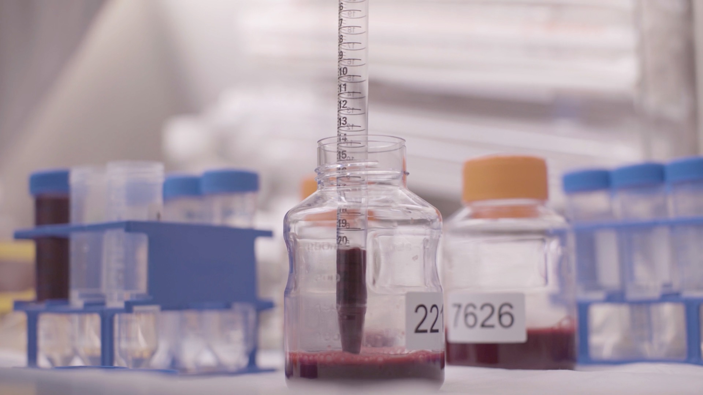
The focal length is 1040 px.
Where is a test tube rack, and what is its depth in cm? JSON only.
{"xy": [170, 275], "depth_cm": 56.5}
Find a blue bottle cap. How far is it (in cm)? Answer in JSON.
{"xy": [228, 181], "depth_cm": 63.6}
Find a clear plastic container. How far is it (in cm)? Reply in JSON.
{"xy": [364, 275], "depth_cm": 47.4}
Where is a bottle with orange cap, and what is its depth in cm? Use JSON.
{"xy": [508, 271], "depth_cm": 61.3}
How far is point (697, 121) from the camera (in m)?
0.750
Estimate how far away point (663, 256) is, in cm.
63.1
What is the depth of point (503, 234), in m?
0.618
